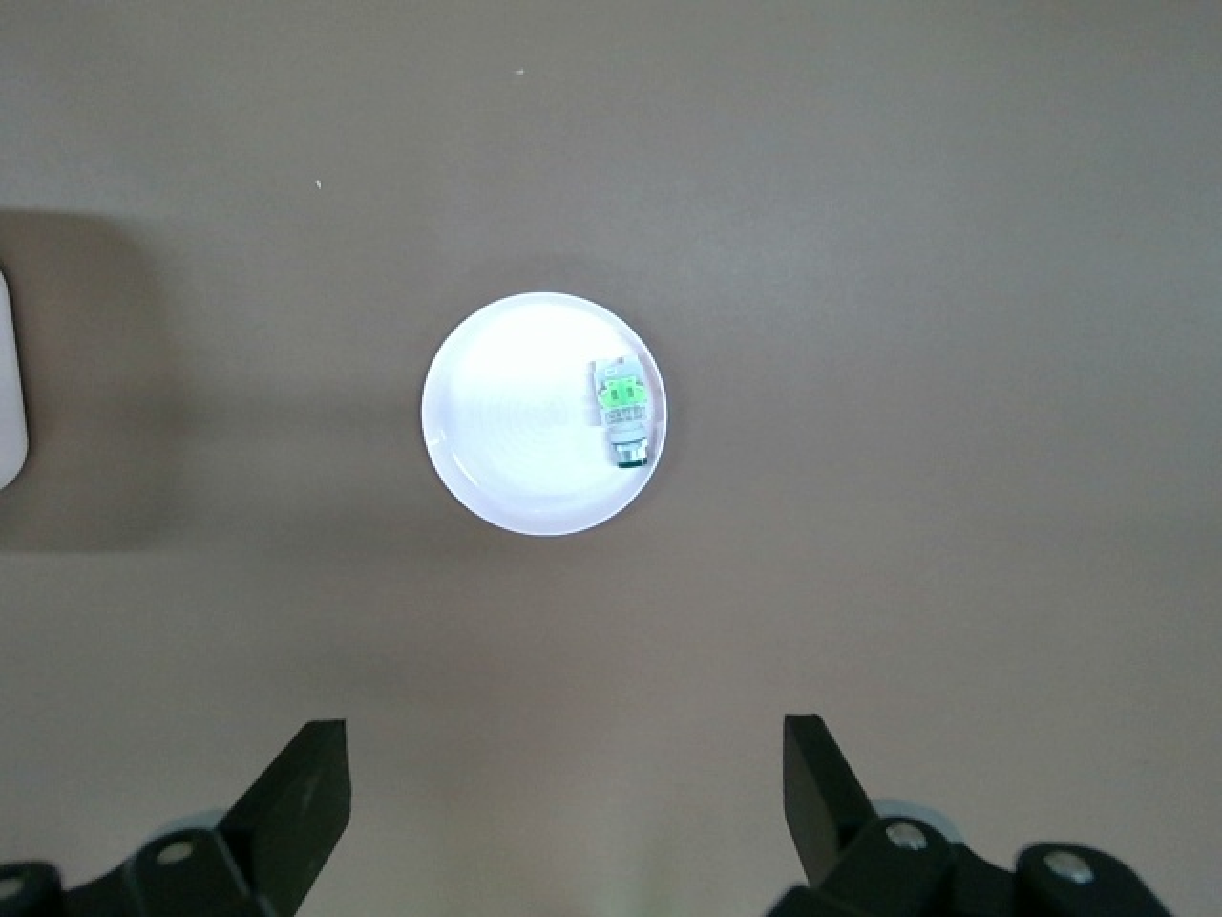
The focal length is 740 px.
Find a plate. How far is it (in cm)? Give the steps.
Pixel: (506, 411)
Opposite edges: (421, 414), (667, 414)
Apparent size = 667 - 421 = 246 px
Real size ≈ 18.4 cm
Distance from the camera = focal length × real size / apparent size = 740 × 18.4 / 246 = 55.3 cm
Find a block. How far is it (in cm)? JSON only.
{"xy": [623, 409], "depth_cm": 54.3}
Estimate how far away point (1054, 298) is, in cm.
57.0
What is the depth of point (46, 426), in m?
0.561
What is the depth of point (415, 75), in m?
0.525
